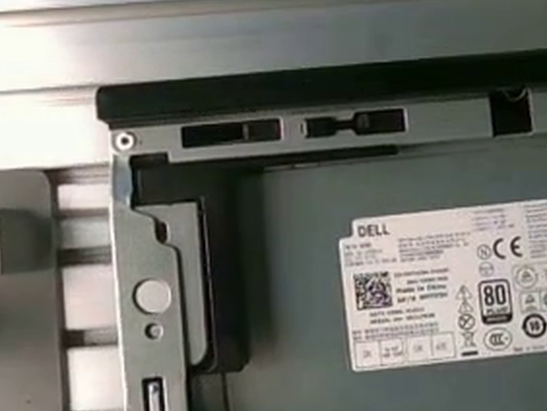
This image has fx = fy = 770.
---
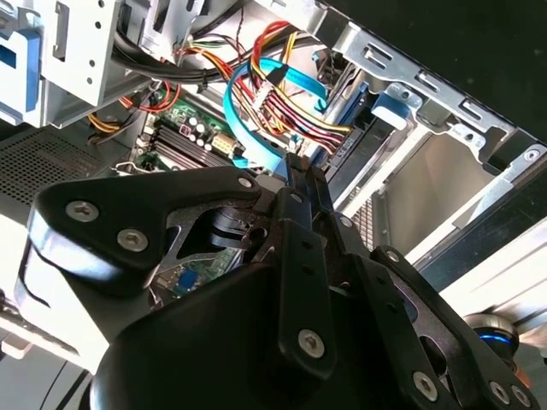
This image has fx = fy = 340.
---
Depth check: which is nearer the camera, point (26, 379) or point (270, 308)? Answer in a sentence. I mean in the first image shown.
Of point (26, 379) and point (270, 308), the one in front from the camera's view is point (270, 308).
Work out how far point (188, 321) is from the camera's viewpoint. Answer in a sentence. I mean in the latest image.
The depth of point (188, 321) is 65 millimeters.
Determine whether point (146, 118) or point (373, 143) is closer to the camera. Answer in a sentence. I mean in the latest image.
Comparing point (146, 118) and point (373, 143), the smaller distance from the camera belongs to point (373, 143).
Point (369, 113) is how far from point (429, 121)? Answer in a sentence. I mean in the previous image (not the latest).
Point (369, 113) lies at a distance from point (429, 121) of about 17 millimeters.
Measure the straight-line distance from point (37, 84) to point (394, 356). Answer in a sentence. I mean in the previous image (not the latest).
Point (37, 84) and point (394, 356) are 246 millimeters apart.
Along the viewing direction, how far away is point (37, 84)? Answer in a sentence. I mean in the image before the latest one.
Relative to the camera, point (37, 84) sits at a depth of 382 millimeters.
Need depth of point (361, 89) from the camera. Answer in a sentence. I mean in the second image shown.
The camera sees point (361, 89) at a depth of 165 millimeters.
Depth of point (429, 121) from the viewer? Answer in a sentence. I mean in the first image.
Along the camera's viewing axis, point (429, 121) is 207 millimeters out.
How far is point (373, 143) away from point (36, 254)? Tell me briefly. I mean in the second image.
Straight-line distance, point (373, 143) to point (36, 254): 150 millimeters.
